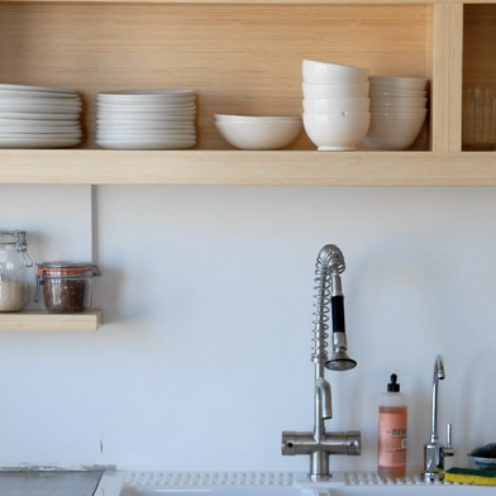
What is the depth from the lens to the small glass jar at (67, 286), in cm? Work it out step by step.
Edges: (36, 273), (99, 273)
True size across the view ≈ 14.8 cm
Size in pixels = 99 - 36 = 63 px
Focal length ≈ 1280 px
Depth = focal length × true size / size in pixels = 1280 × 14.8 / 63 = 300.7 cm
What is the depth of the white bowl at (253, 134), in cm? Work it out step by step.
Edges: (214, 123), (303, 126)
True size across the view ≈ 20.1 cm
Size in pixels = √((303 - 214)² + (126 - 123)²) = 89 px
Depth = focal length × true size / size in pixels = 1280 × 20.1 / 89 = 289.1 cm
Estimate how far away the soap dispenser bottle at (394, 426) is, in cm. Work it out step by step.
Edges: (393, 373), (391, 478)
True size across the view ≈ 25.5 cm
Size in pixels = √((393 - 391)² + (478 - 373)²) = 105 px
Depth = focal length × true size / size in pixels = 1280 × 25.5 / 105 = 310.9 cm
